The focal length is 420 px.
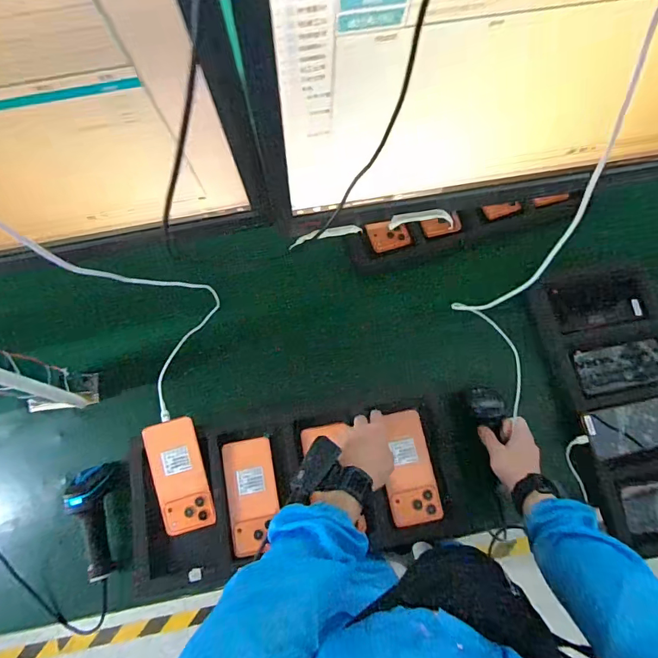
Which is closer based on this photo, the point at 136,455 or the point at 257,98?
the point at 257,98

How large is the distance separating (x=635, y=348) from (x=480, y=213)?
0.370 metres

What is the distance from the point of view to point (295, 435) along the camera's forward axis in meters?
0.675

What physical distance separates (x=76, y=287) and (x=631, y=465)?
0.958m

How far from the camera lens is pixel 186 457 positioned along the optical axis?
0.645 m

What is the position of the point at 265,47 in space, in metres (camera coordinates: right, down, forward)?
(-0.029, -0.128, 0.192)

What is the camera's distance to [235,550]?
61.7 cm

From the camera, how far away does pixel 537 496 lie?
55.5 centimetres

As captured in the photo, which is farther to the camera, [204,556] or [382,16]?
[204,556]

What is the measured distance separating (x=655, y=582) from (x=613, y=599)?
0.042 meters

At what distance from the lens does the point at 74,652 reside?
4.212 ft

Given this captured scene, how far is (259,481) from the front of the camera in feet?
2.120

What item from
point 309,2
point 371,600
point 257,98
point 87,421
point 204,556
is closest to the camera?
point 309,2

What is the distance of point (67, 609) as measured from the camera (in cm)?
67.5

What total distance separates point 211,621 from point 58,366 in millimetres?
538

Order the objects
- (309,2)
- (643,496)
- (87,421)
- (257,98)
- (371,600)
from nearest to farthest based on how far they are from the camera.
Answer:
1. (309,2)
2. (257,98)
3. (371,600)
4. (643,496)
5. (87,421)

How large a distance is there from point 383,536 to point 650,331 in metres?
0.604

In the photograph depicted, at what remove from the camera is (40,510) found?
0.710 meters

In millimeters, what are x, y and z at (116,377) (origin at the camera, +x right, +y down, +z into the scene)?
(-409, 94, 802)

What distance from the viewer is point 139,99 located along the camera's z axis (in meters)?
0.204

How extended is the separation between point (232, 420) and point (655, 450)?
68.8cm

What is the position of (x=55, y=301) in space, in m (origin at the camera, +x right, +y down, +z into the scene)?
(-0.443, -0.044, 0.673)

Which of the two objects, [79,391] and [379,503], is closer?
[379,503]
